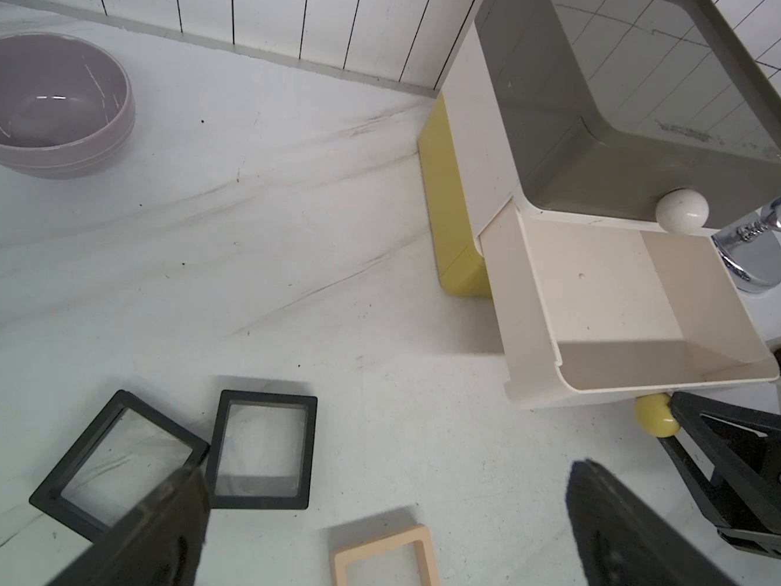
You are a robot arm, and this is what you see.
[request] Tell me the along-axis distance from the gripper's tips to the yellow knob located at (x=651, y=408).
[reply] 14.0 cm.
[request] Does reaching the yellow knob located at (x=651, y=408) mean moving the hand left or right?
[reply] Right.
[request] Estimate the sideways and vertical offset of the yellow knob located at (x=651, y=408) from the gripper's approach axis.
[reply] Right: 19.5 cm / down: 12.6 cm.
